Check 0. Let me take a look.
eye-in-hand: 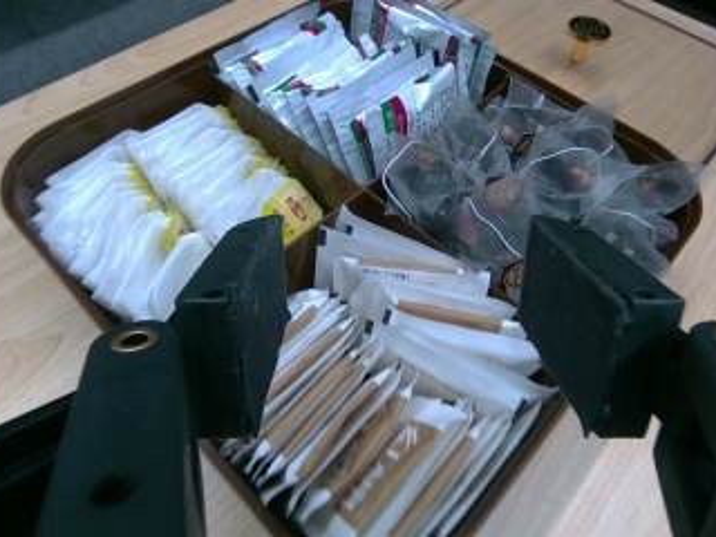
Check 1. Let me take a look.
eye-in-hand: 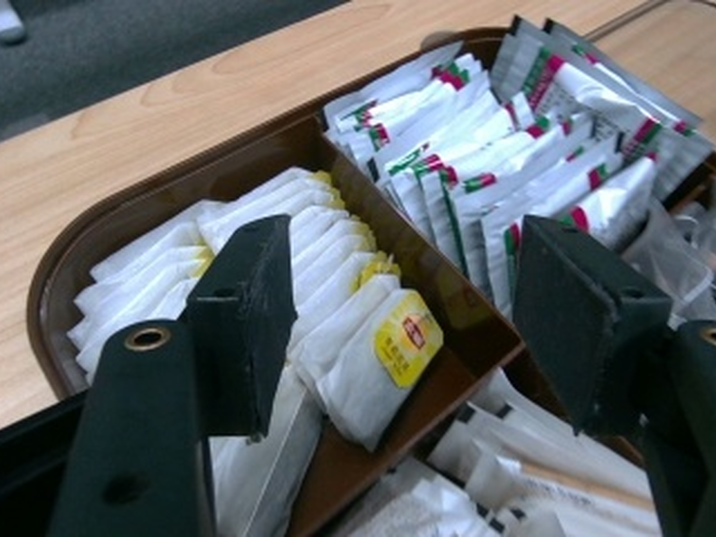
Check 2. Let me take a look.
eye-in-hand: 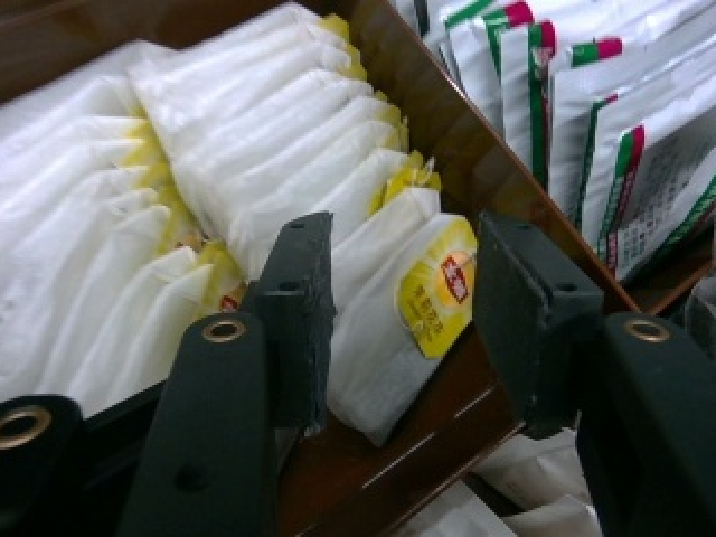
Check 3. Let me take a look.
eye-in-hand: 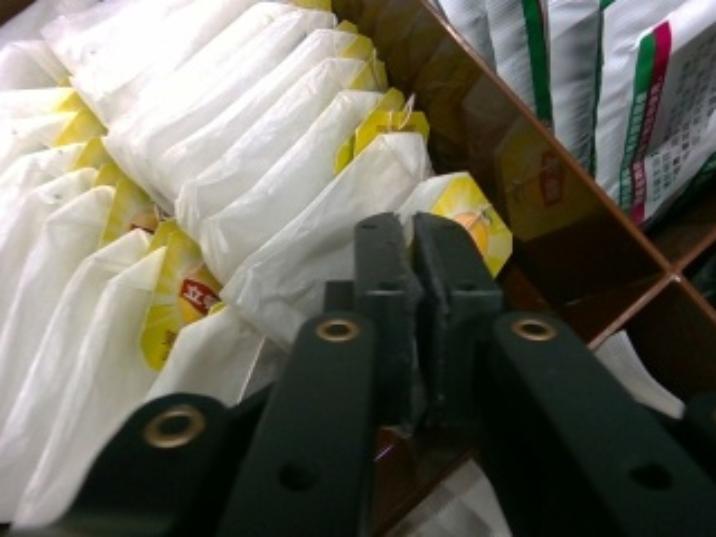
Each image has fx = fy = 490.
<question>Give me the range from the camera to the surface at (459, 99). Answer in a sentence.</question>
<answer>The distance from the camera to the surface at (459, 99) is 10 cm.</answer>
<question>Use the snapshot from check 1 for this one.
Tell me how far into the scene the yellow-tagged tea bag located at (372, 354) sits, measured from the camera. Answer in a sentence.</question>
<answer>Measured from the camera, the yellow-tagged tea bag located at (372, 354) is 18 cm away.</answer>
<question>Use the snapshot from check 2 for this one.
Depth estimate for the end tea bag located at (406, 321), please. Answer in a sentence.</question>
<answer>The end tea bag located at (406, 321) lies at roughly 12 cm from the camera.</answer>
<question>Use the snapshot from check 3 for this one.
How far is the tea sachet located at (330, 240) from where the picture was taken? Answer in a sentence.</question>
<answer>The camera sees the tea sachet located at (330, 240) at a depth of 10 cm.</answer>
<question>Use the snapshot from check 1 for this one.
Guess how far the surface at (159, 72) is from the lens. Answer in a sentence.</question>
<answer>The camera's distance to the surface at (159, 72) comes out to 129 cm.</answer>
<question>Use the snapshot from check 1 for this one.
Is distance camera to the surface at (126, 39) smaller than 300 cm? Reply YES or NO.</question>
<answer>YES.</answer>
